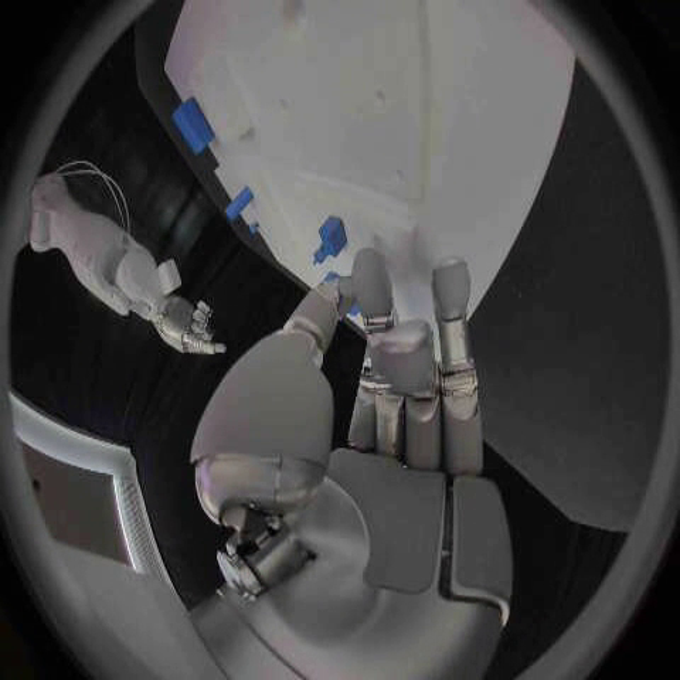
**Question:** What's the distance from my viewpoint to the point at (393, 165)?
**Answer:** 7.5 cm

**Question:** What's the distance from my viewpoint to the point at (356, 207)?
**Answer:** 11.5 cm

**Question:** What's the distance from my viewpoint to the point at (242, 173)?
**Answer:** 18.3 cm

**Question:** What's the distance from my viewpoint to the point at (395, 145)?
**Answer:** 6.6 cm

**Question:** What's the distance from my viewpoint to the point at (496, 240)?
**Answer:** 7.0 cm

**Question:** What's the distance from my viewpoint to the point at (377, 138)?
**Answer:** 6.9 cm

